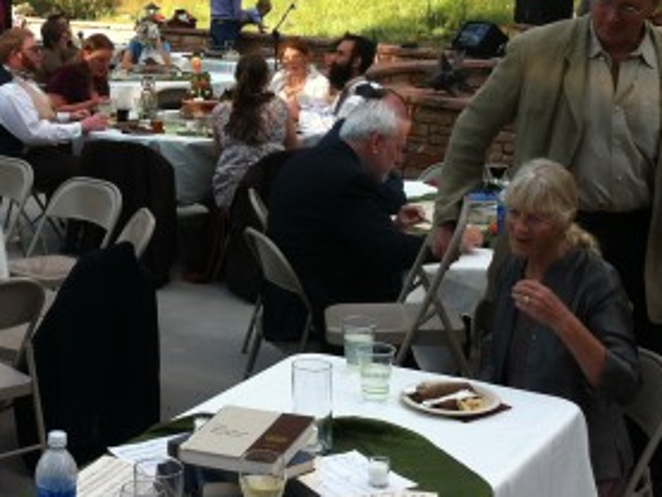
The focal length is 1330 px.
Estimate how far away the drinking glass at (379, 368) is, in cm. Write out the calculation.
Edges: (380, 341), (372, 401)
Physical size ≈ 15.4 cm
Size in the image = √((380 - 372)² + (401 - 341)²) = 61 px
Depth = focal length · physical size / size in the image = 1330 · 15.4 / 61 = 335.8 cm
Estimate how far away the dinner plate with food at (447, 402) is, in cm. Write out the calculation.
Edges: (405, 391), (506, 407)
Physical size ≈ 26.1 cm
Size in the image = √((506 - 405)² + (407 - 391)²) = 102 px
Depth = focal length · physical size / size in the image = 1330 · 26.1 / 102 = 340.3 cm
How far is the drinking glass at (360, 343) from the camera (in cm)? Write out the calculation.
Edges: (358, 314), (359, 372)
Physical size ≈ 15.1 cm
Size in the image = √((359 - 358)² + (372 - 314)²) = 58 px
Depth = focal length · physical size / size in the image = 1330 · 15.1 / 58 = 346.3 cm
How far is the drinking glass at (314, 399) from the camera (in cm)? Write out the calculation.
Edges: (318, 356), (318, 453)
Physical size ≈ 23.0 cm
Size in the image = 453 - 356 = 97 px
Depth = focal length · physical size / size in the image = 1330 · 23.0 / 97 = 315.4 cm
